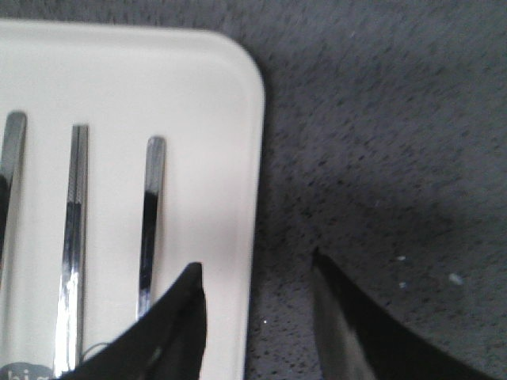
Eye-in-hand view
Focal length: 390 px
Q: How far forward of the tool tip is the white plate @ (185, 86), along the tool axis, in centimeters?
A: 11.8 cm.
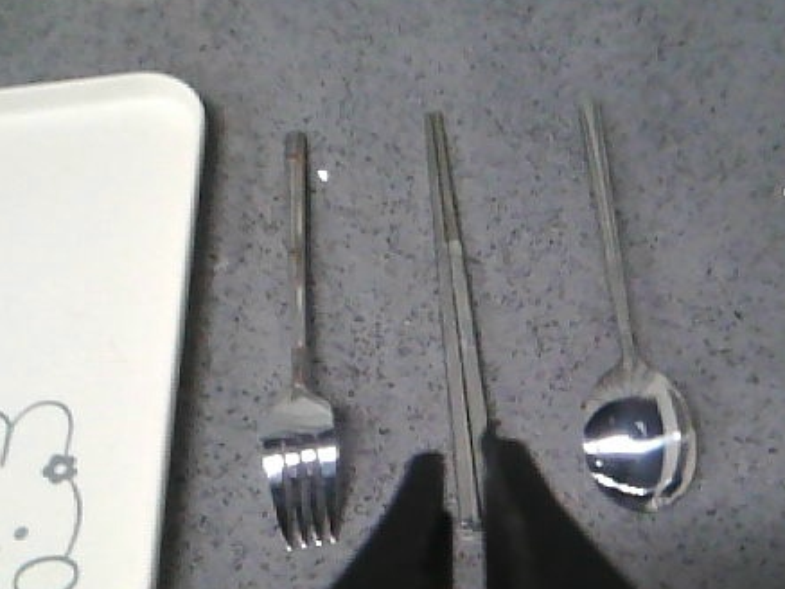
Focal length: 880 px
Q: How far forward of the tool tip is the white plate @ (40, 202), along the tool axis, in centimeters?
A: 26.3 cm.
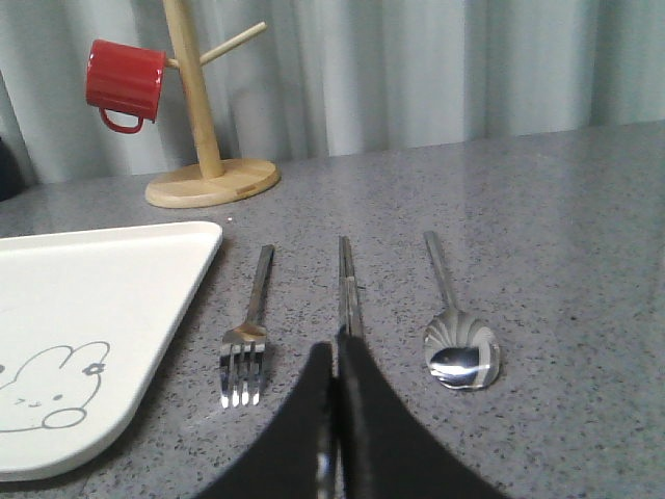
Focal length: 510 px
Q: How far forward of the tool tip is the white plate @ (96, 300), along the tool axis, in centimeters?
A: 21.9 cm.
